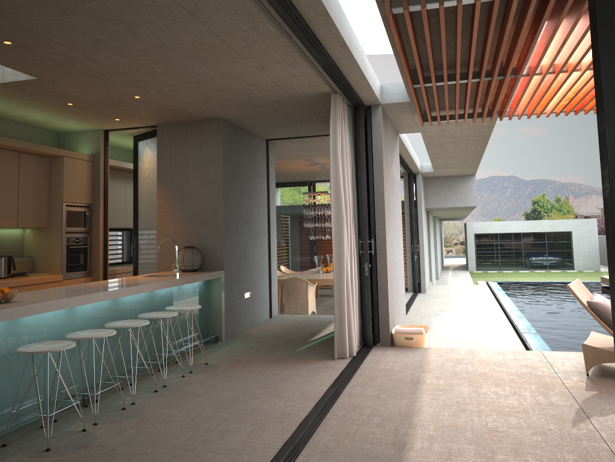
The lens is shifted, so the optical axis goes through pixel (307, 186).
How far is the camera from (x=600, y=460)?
313 cm

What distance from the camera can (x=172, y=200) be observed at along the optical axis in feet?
24.0

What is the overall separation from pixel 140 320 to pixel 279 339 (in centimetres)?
254

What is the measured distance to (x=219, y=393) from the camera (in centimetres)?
459

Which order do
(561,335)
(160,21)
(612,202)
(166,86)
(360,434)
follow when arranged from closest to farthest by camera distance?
1. (612,202)
2. (360,434)
3. (160,21)
4. (166,86)
5. (561,335)

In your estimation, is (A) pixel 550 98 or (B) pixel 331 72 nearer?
(B) pixel 331 72

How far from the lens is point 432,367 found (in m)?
5.37

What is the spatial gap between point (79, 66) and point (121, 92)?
93cm

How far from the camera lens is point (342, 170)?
607 cm

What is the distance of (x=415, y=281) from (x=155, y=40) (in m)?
11.5

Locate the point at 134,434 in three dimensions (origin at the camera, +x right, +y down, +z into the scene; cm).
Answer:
(-120, 172, 370)

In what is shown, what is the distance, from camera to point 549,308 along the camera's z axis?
434 inches

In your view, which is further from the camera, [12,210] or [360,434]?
[12,210]

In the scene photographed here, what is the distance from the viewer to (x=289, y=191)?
16.4 metres

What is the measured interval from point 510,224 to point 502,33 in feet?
91.8

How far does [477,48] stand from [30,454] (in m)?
4.59

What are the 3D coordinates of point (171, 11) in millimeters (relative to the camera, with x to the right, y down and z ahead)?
(-968, -1240, 3775)

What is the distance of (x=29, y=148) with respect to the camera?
6.55 meters

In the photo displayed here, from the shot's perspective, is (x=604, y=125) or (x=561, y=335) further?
(x=561, y=335)

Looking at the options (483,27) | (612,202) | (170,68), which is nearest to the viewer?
(612,202)

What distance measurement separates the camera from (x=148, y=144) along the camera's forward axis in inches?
313

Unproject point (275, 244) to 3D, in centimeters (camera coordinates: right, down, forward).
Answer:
(-55, 100, 910)

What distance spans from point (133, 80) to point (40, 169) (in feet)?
8.31
